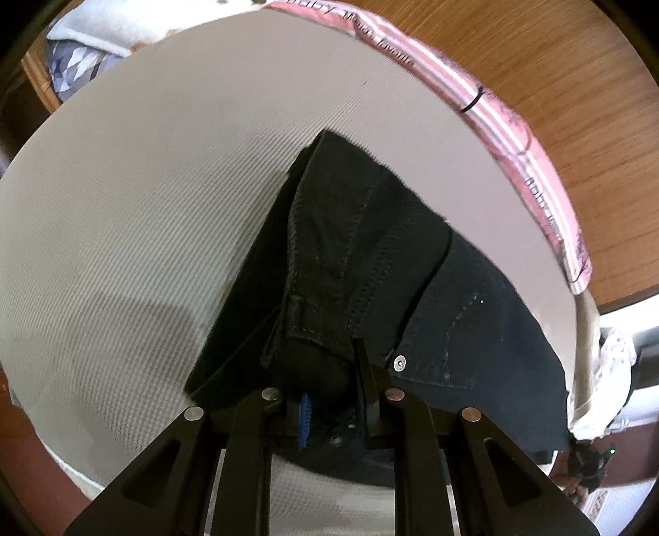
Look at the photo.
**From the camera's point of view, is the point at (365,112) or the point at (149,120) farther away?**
The point at (365,112) is farther.

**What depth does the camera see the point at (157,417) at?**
9.7 centimetres.

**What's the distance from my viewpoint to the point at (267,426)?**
6.7 centimetres.

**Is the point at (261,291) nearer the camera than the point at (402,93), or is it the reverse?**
The nearer one is the point at (261,291).

